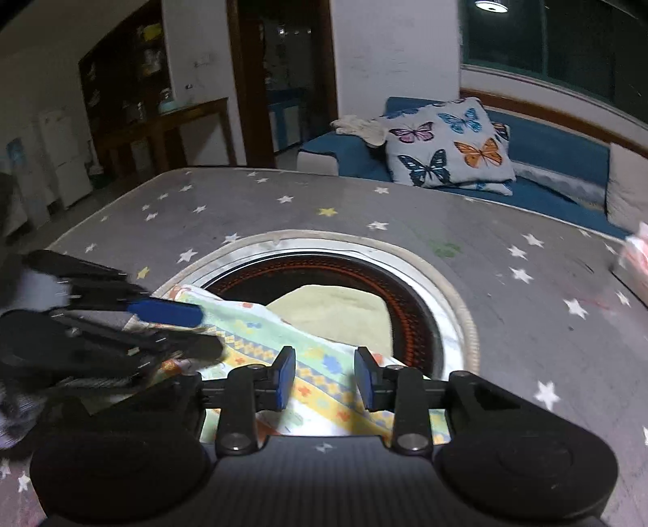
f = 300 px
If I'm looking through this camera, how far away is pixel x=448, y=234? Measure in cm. 34cm, roughly.
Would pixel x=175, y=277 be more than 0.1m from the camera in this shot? Yes
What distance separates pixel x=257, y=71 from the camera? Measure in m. It's 2.01m away.
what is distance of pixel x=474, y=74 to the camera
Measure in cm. Maybe 154cm.
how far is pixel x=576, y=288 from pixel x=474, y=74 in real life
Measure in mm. About 2083mm apart.
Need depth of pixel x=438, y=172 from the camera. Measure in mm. The camera is 1217mm from pixel x=438, y=172.
